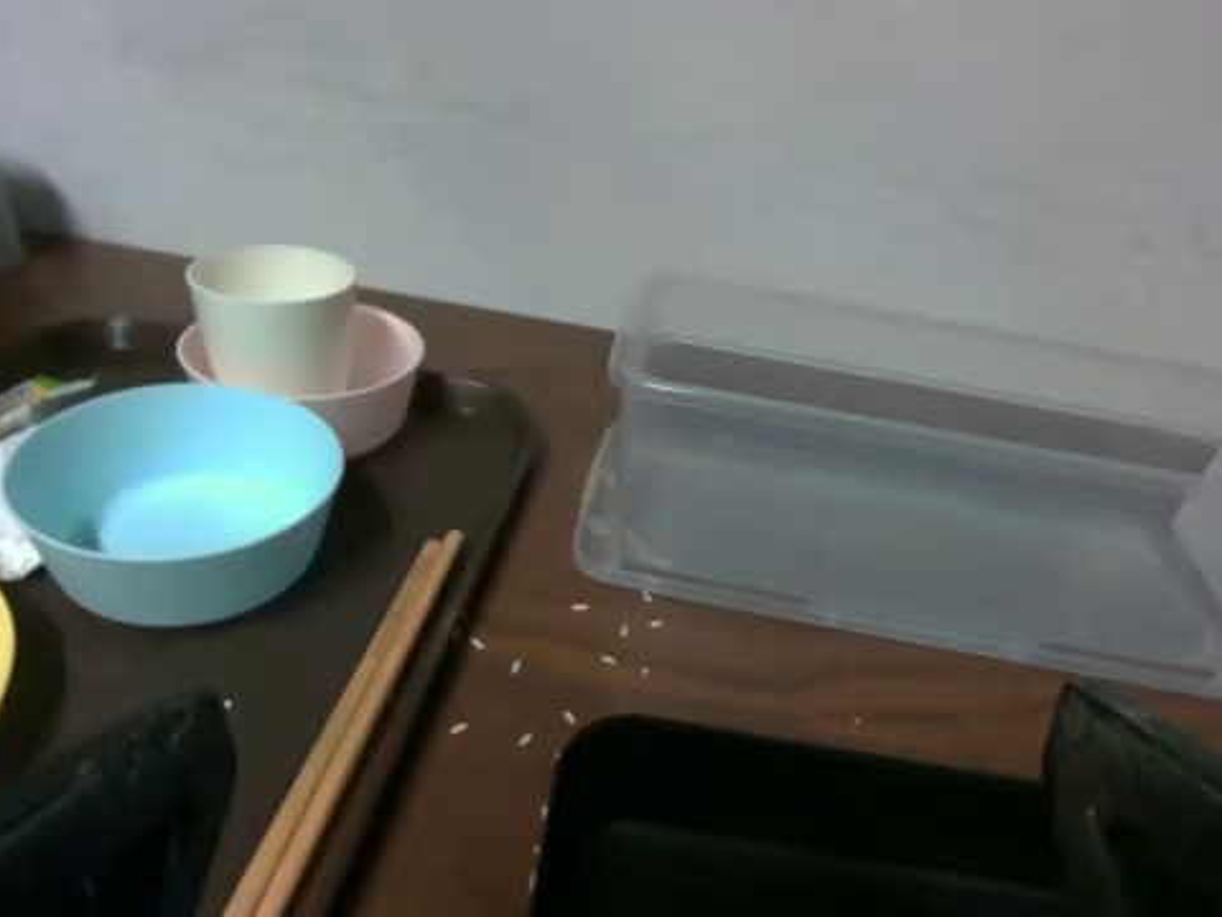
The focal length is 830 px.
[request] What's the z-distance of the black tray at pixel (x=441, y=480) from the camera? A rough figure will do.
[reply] 0.42 metres.
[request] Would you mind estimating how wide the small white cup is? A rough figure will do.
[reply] 0.06 metres.
